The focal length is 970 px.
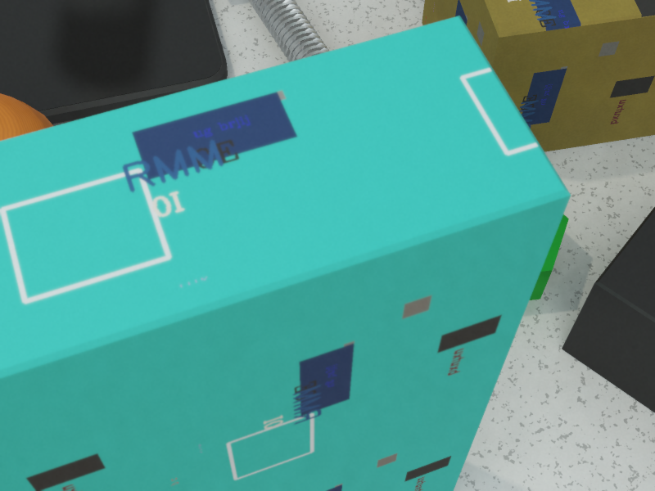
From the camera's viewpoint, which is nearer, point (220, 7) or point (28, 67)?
point (28, 67)

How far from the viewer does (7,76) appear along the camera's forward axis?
381 mm

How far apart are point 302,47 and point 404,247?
25.0 cm

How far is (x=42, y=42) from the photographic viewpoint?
0.391 metres

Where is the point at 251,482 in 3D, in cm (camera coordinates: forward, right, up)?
(19.5, -1.5, -4.8)

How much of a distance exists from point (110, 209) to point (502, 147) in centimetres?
5.8

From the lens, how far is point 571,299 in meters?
0.341

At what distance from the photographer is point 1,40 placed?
39.1 centimetres

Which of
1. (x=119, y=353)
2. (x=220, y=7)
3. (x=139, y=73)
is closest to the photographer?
(x=119, y=353)

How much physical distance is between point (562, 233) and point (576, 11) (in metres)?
0.074

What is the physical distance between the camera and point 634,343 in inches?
11.77

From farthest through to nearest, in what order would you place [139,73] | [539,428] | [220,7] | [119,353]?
[220,7] > [139,73] > [539,428] > [119,353]

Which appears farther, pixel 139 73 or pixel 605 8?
pixel 139 73

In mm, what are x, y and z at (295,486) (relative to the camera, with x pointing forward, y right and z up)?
(207, -7, -52)

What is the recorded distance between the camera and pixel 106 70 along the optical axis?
383 millimetres

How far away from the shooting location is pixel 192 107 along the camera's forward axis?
0.487 feet

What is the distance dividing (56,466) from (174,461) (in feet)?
0.076

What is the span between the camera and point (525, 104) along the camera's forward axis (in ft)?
1.135

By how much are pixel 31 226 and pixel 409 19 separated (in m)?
0.300

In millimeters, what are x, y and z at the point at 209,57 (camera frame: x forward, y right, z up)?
(388, -47, 75)

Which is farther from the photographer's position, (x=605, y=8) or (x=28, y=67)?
(x=28, y=67)

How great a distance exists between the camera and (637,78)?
34.6 cm

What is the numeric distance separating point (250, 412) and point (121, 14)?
0.275m
